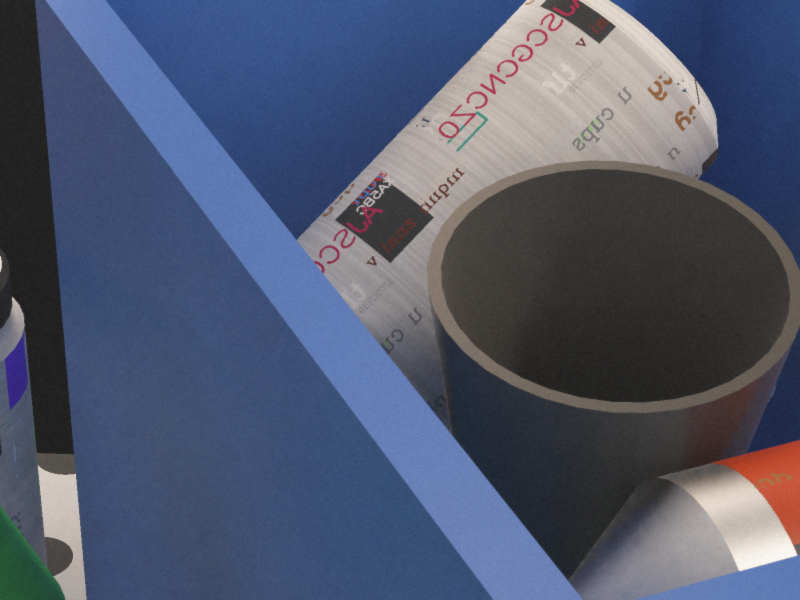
What is the depth value of the cup at (605, 327)? Answer in a sentence.
Answer: From the viewpoint of this photo, the cup at (605, 327) is 0.598 metres away.
What is the depth value of point (81, 116)? Answer in a sentence.
Answer: From the viewpoint of this photo, point (81, 116) is 0.631 metres away.
What is the depth value of point (795, 347)? Answer in a sentence.
Answer: From the viewpoint of this photo, point (795, 347) is 0.709 metres away.
What is the depth value of point (780, 218)? Answer in a sentence.
Answer: From the viewpoint of this photo, point (780, 218) is 0.702 metres away.
What is the depth value of point (132, 363)? Answer in a sentence.
Answer: From the viewpoint of this photo, point (132, 363) is 0.635 metres away.
What is the depth value of point (587, 392)? Answer in a sentence.
Answer: From the viewpoint of this photo, point (587, 392) is 0.608 metres away.
How far back from the lens is point (786, 138)? Answer in a sentence.
Answer: The estimated depth of point (786, 138) from the camera is 0.689 metres.
please estimate depth for point (225, 337)
Answer in a sentence.
Answer: From the lens, point (225, 337) is about 0.551 metres away.
